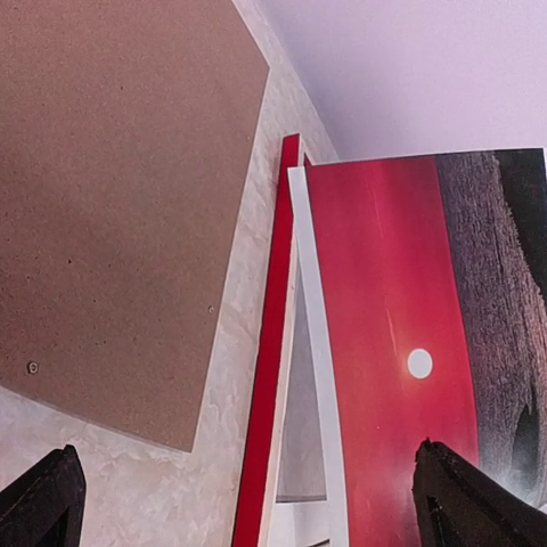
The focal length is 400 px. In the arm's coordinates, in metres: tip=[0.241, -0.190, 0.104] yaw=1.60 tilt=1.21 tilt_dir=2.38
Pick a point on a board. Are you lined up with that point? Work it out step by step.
Board: pixel (48, 171)
Going straight down, the gripper lands at: (31, 433)
Offset right in the image ~ -0.007 m (measured in the arm's xy plane; from this camera angle, the point appears right of the landing spot)
Offset up in the image ~ 0.111 m
Image right, in the arm's axes = (cos(yaw), sin(yaw)) = (cos(1.60), sin(1.60)) = (-0.029, 1.000)
Image up, in the arm's axes = (-sin(yaw), cos(yaw)) = (-1.000, -0.029)
Move = offset right * image right + offset up * image up = -0.007 * (-0.029, 1.000) + 0.111 * (-1.000, -0.029) = (-0.111, -0.010) m
Goal = tip + move = (0.241, -0.190) + (-0.111, -0.010) = (0.130, -0.200) m
Length of the move = sqrt((-0.111)**2 + (-0.010)**2) = 0.111 m
Lined up (within 0.02 m)? 0.111 >= 0.02, so no
